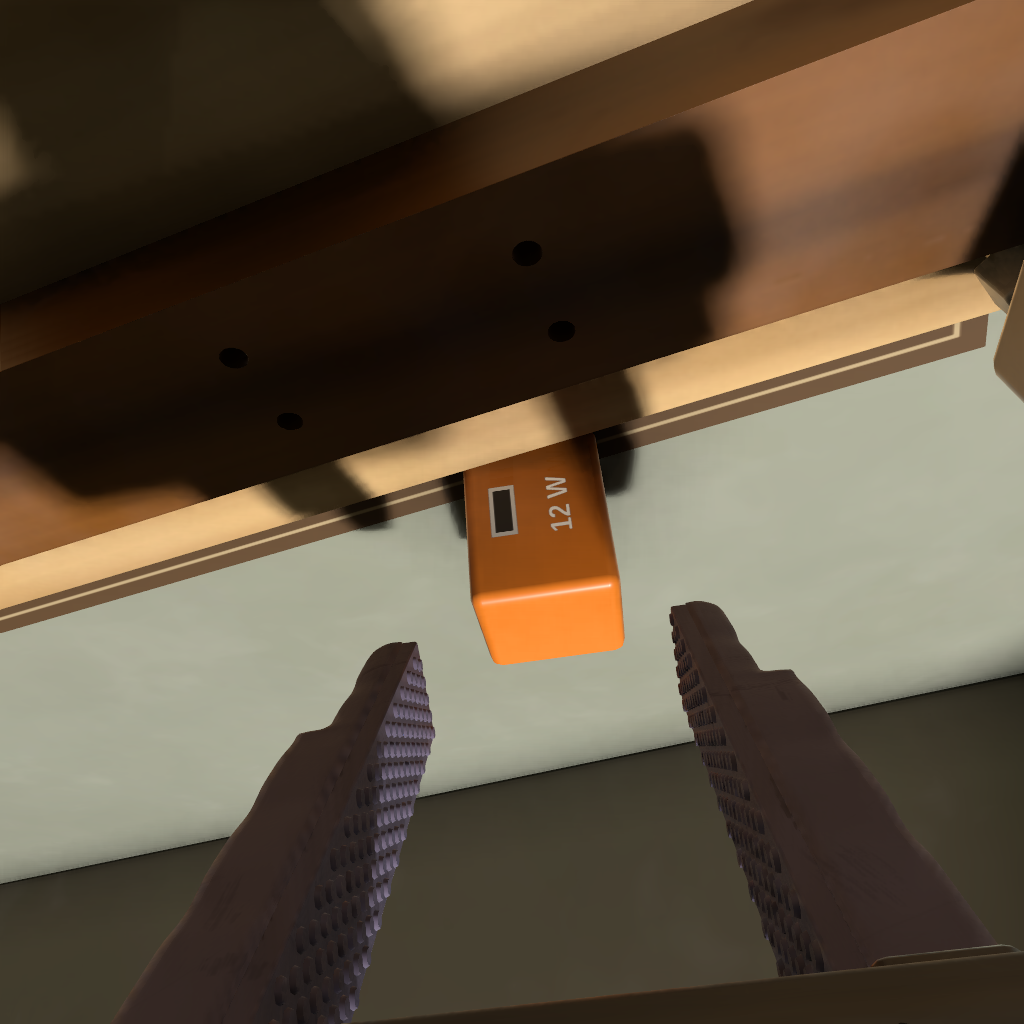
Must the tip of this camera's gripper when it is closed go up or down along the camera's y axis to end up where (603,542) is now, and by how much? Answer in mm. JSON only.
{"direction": "up", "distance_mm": 30}

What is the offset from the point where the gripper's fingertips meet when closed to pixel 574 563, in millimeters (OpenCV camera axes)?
(6, -25, 4)

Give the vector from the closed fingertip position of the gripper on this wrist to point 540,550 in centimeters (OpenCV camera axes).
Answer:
(-0.2, -2.8, 0.8)

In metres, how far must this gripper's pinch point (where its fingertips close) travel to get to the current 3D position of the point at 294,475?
0.082

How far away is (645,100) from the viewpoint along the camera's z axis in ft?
0.442

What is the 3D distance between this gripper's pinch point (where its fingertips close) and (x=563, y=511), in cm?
4.0

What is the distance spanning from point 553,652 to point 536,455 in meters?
0.052

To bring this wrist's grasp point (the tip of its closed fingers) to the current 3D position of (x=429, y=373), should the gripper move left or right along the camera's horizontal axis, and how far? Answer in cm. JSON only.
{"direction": "left", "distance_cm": 2.5}

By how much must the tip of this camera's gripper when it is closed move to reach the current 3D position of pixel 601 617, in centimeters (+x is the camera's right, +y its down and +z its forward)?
(1.3, -1.1, 1.2)

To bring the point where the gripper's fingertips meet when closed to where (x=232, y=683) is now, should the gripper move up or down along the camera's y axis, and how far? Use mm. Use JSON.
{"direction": "down", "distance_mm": 29}

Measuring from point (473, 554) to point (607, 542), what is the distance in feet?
0.107

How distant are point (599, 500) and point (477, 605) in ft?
0.133

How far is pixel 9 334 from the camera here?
16.6 cm

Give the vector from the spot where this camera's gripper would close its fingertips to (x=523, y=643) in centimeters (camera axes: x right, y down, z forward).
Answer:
(-0.6, -0.4, 1.9)

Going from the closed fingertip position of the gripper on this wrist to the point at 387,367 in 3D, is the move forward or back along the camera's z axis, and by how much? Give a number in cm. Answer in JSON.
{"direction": "back", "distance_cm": 3.8}

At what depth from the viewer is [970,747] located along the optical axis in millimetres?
382

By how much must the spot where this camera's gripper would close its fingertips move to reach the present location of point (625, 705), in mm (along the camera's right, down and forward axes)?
(41, 48, 183)

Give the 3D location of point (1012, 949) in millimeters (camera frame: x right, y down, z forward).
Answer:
(46, 41, 82)

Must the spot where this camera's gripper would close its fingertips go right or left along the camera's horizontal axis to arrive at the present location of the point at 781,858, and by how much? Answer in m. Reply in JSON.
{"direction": "right", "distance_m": 0.023}

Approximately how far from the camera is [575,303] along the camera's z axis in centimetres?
15.8
